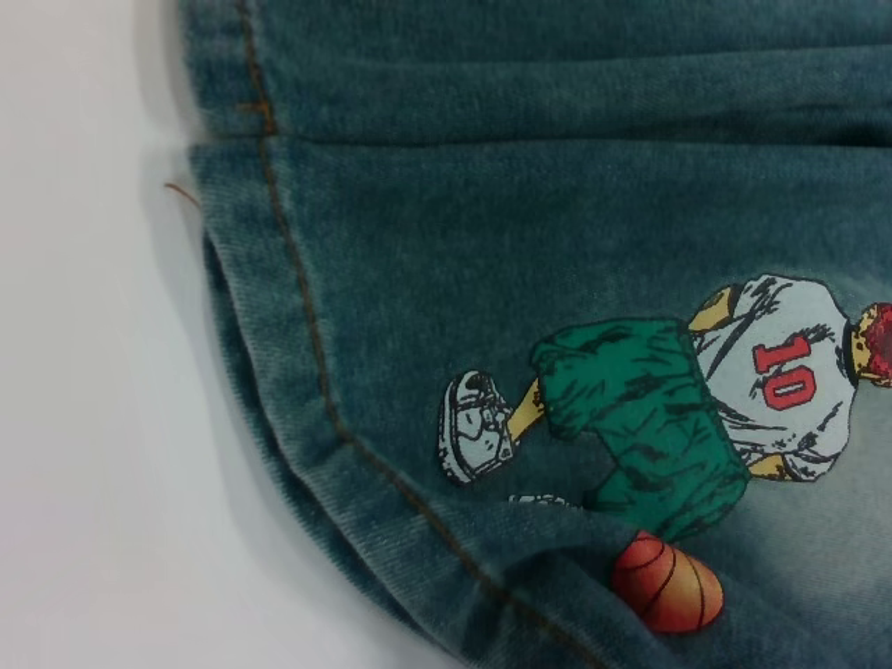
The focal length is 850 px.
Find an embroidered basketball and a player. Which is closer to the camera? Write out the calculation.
Embroidered basketball: at (666, 586), depth ≈ 19.2 cm
Player: at (732, 396), depth ≈ 23.8 cm
Comparison: 19.2 < 23.8
Closer: embroidered basketball
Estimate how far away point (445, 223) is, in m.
0.199
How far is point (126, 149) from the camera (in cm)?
17.6
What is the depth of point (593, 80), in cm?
20.6
